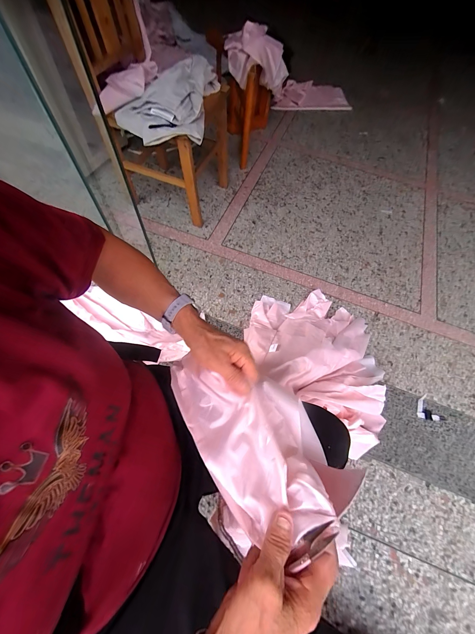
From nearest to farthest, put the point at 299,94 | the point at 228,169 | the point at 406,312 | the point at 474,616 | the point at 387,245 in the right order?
the point at 474,616
the point at 406,312
the point at 387,245
the point at 228,169
the point at 299,94

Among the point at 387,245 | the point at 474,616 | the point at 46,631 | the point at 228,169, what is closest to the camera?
the point at 46,631

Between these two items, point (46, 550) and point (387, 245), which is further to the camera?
point (387, 245)

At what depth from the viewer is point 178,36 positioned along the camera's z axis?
1828 millimetres

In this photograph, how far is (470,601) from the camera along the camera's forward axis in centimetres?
63.7

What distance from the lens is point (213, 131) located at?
1116mm

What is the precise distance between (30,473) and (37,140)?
56.89 inches

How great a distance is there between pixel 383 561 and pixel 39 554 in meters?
0.87

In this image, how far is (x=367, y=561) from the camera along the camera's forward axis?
66.4cm

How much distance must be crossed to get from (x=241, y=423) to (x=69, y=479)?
0.603 ft

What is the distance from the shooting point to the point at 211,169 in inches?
52.14

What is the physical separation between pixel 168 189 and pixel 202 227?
29.1 cm

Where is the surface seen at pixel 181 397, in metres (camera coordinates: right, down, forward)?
(-0.088, 0.127, 0.386)

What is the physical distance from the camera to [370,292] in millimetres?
1058

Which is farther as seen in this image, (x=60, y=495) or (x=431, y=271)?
(x=431, y=271)

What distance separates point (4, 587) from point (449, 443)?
108.7 cm

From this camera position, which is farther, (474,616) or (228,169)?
(228,169)

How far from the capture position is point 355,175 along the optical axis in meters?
1.36

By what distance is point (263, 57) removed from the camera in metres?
1.15

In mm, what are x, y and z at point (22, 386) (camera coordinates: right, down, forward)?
(-176, 57, 201)

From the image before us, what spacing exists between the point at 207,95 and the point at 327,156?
0.81 m

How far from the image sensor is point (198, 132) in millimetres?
822

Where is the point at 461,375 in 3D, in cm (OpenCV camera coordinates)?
(82.7, 21.6, 90.7)
